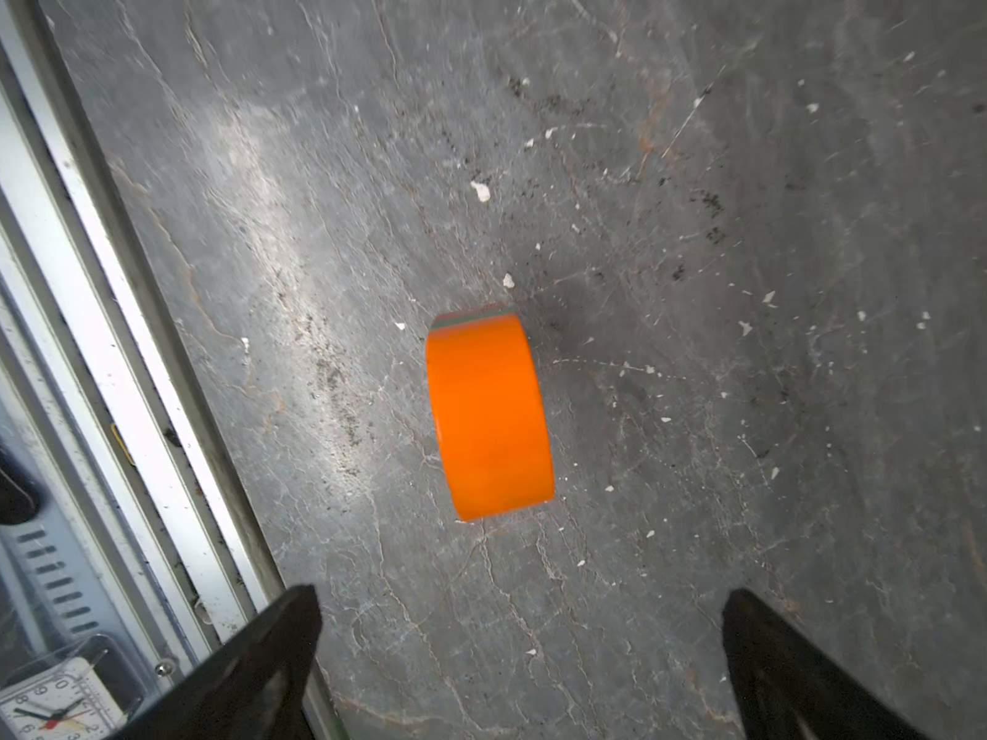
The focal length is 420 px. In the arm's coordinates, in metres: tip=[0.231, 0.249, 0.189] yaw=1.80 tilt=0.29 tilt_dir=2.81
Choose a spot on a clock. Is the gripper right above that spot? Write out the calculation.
Clock: pixel (73, 697)
Going straight down, the gripper lands at: (509, 511)
Error right in the image ≈ -0.255 m
Error up in the image ≈ -0.168 m
Image right, in the arm's axes = (cos(yaw), sin(yaw)) = (cos(1.80), sin(1.80)) = (-0.227, 0.974)
Image up, in the arm's axes = (-sin(yaw), cos(yaw)) = (-0.974, -0.227)
Move = error right * image right + error up * image up = -0.255 * (-0.227, 0.974) + (-0.168) * (-0.974, -0.227) = (0.222, -0.210) m
New position = tip + move = (0.231, 0.249) + (0.222, -0.210) = (0.453, 0.039) m
Length of the move = sqrt(0.222^2 + (-0.210)^2) = 0.306 m
Lined up (within 0.02 m)? 0.306 >= 0.02, so no
